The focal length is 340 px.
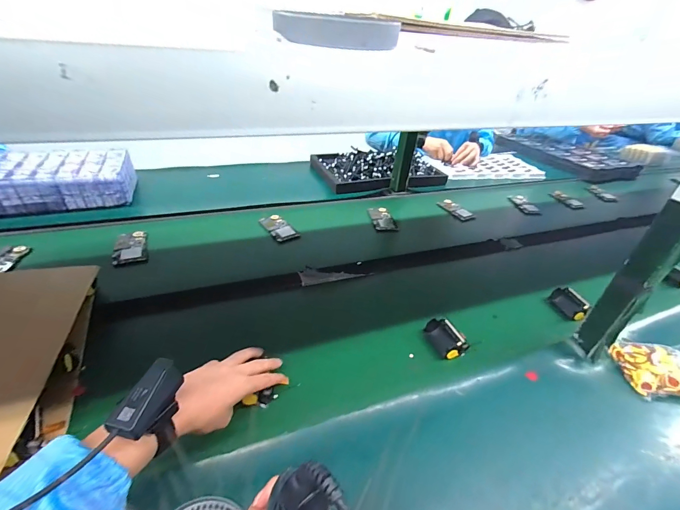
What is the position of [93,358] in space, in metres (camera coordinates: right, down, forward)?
(-0.397, 0.167, 0.542)

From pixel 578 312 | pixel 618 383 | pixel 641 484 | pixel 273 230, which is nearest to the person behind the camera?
pixel 641 484

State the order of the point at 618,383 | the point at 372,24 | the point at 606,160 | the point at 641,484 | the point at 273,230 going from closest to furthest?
the point at 372,24 → the point at 641,484 → the point at 618,383 → the point at 273,230 → the point at 606,160

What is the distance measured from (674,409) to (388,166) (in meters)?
0.881

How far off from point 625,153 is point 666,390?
1560 mm

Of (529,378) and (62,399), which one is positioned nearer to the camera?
(62,399)

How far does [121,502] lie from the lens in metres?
0.307

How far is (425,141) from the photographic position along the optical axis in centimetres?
133.5

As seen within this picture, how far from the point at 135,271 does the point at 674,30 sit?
2415mm

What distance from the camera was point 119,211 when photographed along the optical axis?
3.470ft

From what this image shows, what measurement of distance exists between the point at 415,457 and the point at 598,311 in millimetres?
395

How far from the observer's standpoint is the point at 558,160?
56.11 inches

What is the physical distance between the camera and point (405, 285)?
81.8cm

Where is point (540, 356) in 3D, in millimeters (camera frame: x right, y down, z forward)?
(356, 180, 600)

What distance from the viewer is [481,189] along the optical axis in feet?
4.008

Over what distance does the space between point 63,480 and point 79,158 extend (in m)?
0.906

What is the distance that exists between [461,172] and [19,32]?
1290 millimetres

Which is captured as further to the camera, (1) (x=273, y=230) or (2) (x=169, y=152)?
(2) (x=169, y=152)

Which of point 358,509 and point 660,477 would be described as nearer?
point 358,509

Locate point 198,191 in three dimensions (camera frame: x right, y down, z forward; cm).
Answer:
(-54.8, -24.6, 130.8)

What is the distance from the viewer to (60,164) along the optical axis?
862 mm

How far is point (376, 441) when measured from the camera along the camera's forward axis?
0.462 meters

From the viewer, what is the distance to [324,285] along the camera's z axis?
0.737 m
